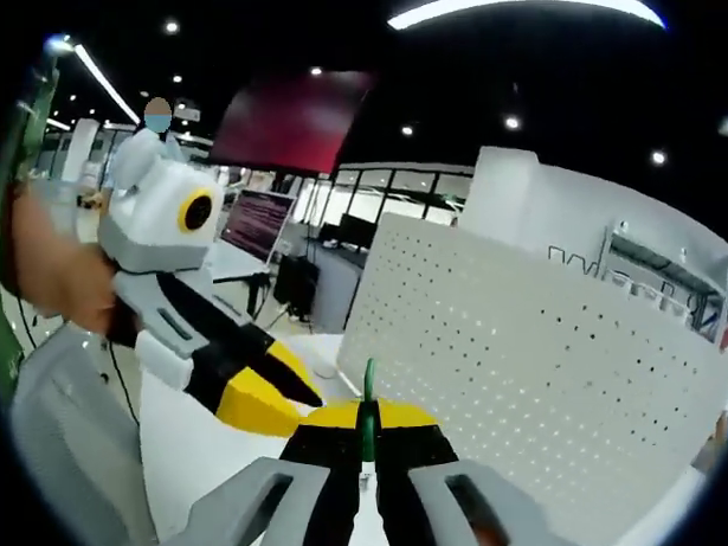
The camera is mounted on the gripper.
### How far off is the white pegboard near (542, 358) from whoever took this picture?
23.9 centimeters

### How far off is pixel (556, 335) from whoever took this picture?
23.0 centimeters

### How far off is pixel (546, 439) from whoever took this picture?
20.2 centimeters

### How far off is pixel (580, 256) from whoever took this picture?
181.3 centimeters

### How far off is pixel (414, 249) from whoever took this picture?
42.3 centimeters

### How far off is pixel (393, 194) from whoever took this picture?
456.1 centimeters

